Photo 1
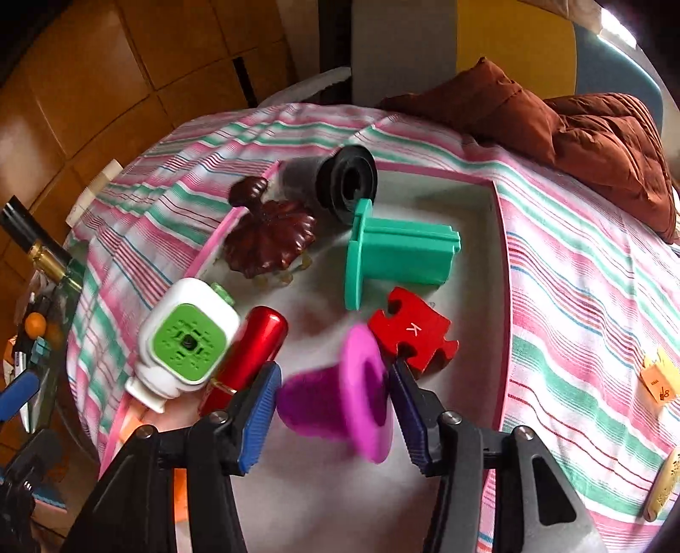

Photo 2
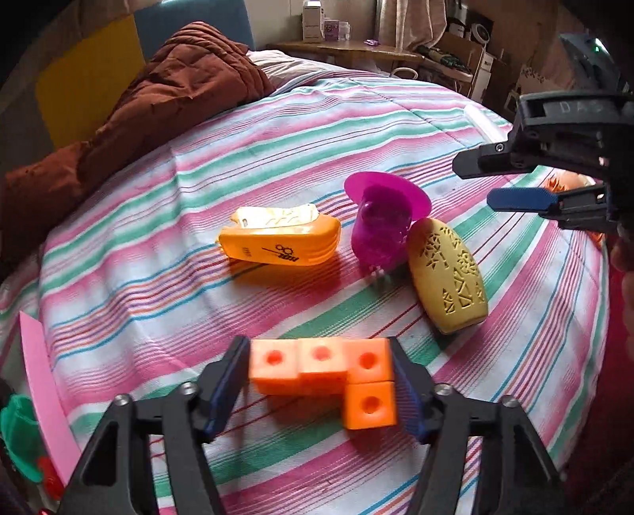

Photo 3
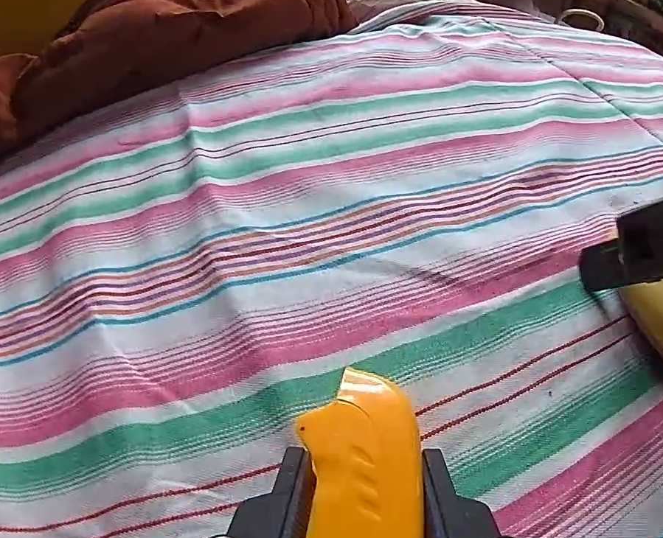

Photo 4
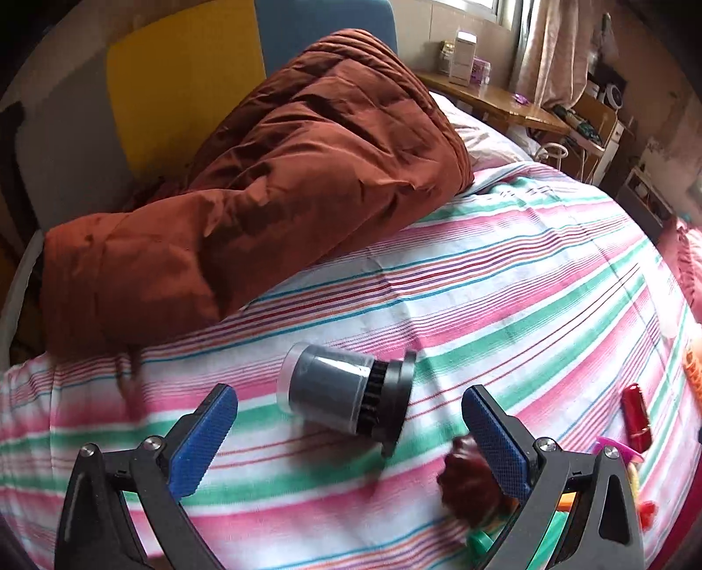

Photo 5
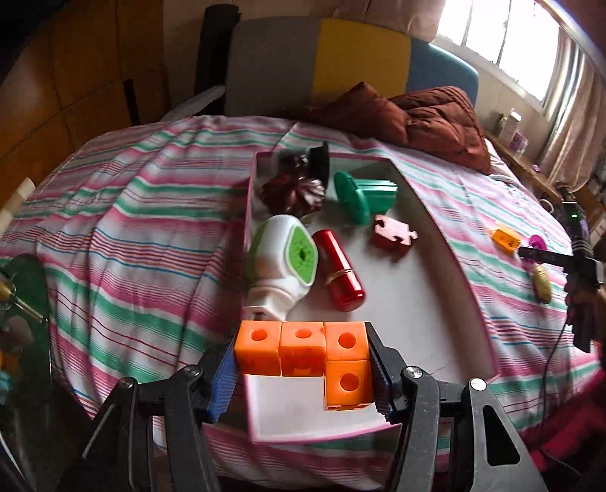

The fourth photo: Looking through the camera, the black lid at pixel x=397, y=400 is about 110 millimeters away.
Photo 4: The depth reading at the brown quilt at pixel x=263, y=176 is 176 millimeters.
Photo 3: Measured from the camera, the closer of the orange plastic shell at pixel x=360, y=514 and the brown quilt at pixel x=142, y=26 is the orange plastic shell.
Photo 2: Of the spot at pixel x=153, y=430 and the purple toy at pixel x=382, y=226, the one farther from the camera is the purple toy at pixel x=382, y=226.
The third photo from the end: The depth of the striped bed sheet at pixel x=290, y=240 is 192 millimeters.
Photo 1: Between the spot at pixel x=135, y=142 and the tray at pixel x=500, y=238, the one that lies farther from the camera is the spot at pixel x=135, y=142.
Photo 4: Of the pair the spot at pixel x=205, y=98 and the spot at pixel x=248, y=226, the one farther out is the spot at pixel x=205, y=98.
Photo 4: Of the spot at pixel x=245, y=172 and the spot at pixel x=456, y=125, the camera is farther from the spot at pixel x=456, y=125.
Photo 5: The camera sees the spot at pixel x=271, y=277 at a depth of 145 millimeters.
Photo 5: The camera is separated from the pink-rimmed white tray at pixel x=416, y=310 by 186 millimeters.
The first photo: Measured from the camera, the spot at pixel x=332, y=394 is 92 millimeters away.
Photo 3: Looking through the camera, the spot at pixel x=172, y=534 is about 106 millimeters away.
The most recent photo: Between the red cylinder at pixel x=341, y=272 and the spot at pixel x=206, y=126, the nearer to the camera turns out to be the red cylinder at pixel x=341, y=272.
